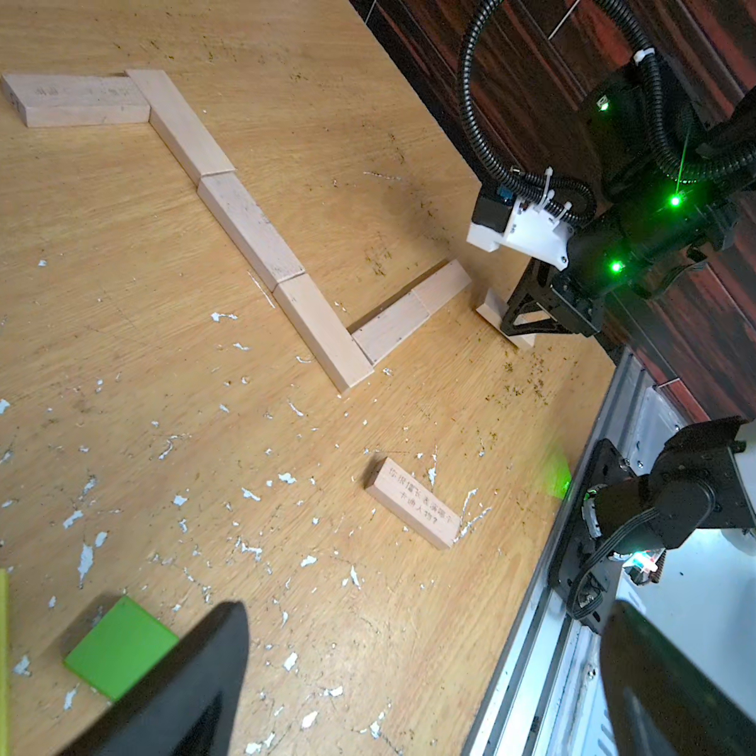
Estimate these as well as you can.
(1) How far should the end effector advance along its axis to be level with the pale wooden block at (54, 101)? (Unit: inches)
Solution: 9.9 inches
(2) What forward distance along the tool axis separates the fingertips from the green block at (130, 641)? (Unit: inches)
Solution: 2.3 inches
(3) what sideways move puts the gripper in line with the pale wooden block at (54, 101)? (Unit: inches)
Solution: left 8.9 inches
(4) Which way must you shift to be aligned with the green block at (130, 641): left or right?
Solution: left
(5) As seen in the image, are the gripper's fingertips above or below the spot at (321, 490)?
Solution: below
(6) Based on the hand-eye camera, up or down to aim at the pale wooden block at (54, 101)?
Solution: up
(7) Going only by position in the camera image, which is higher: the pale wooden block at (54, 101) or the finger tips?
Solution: the pale wooden block at (54, 101)
